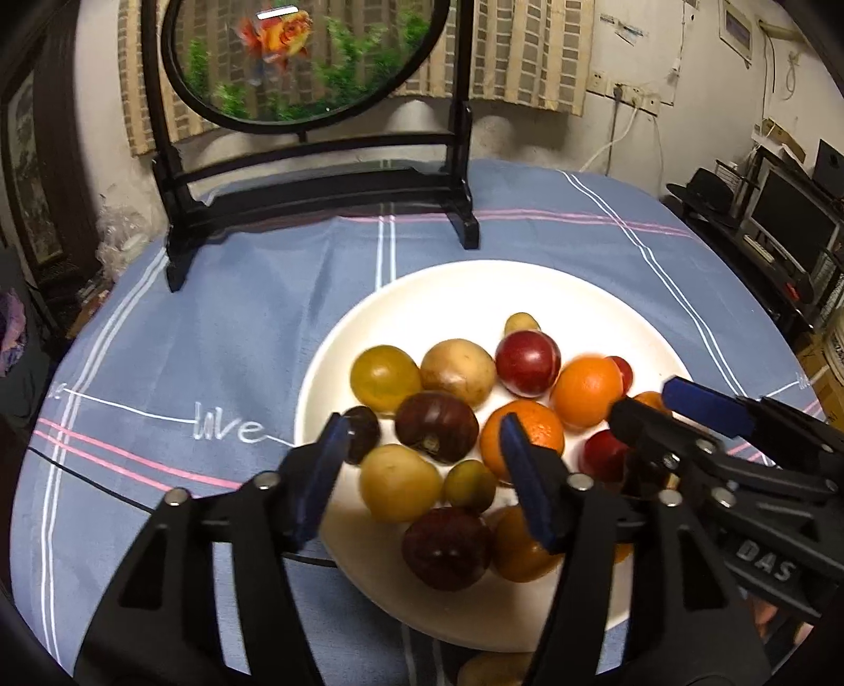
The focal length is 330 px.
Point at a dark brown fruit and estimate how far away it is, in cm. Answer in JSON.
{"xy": [435, 422], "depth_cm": 14.8}
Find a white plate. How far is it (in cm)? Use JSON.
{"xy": [432, 306], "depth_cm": 23.5}
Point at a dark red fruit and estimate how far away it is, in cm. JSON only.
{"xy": [447, 546], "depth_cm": 10.7}
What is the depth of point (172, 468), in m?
0.15
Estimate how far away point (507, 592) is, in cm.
11.6
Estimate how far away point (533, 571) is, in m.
0.11
